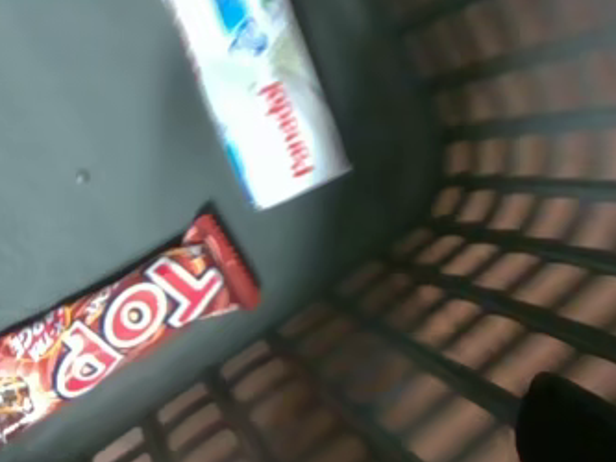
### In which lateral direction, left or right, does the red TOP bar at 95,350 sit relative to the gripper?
Left.

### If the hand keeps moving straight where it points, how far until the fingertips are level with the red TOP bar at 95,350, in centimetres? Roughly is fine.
15 centimetres.

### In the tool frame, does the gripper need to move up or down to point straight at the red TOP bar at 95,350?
Down.

